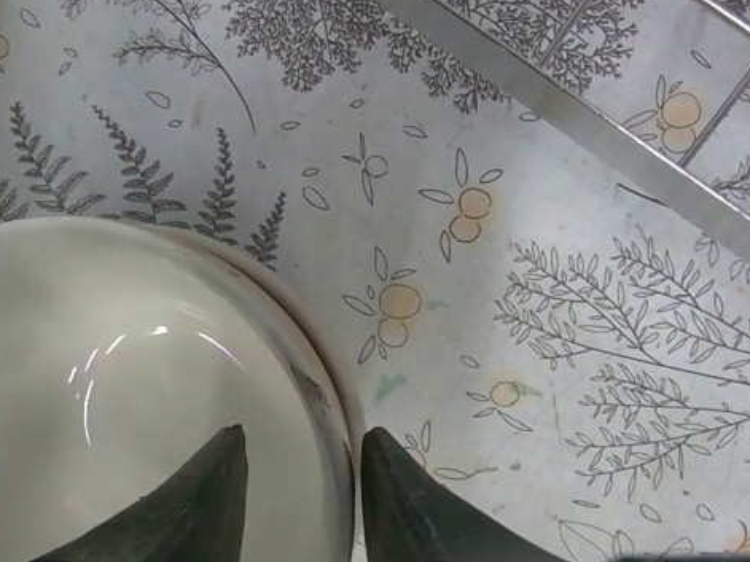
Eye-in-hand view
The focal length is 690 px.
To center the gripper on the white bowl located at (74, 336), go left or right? left
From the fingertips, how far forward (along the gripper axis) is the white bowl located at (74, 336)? 4 cm
